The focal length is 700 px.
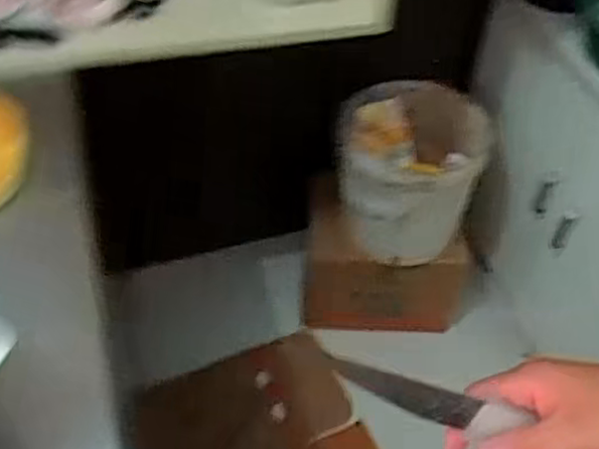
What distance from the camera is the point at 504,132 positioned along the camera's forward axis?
1.231m

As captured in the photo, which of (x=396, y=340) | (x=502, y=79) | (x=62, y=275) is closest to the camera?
(x=62, y=275)

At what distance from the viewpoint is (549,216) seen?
4.045 ft

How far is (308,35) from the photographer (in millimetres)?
876

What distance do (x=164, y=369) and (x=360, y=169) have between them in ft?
2.379

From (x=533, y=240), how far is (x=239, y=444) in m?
0.673

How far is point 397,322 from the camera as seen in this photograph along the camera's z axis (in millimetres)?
1535

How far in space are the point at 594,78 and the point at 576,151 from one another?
12.4cm

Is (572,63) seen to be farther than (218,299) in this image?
No

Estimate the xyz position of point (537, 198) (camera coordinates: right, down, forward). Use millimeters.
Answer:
(416, -46, 1233)

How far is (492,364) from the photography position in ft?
5.090

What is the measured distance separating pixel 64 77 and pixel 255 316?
3.135ft

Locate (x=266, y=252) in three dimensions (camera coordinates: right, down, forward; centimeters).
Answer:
(-7.8, 6.4, 163.9)

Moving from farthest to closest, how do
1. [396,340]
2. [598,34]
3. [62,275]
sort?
[396,340] → [598,34] → [62,275]

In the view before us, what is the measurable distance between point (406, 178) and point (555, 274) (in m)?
0.341

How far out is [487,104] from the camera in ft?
4.243

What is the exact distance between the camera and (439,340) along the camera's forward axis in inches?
59.89

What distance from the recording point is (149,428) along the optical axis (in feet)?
4.355

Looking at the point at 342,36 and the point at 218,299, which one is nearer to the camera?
the point at 342,36

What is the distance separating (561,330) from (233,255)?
0.721 metres

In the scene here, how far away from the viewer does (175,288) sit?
158.9cm

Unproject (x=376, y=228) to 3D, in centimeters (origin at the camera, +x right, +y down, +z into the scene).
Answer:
(13.7, 0.5, 126.5)

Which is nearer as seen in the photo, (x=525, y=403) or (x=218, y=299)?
(x=525, y=403)
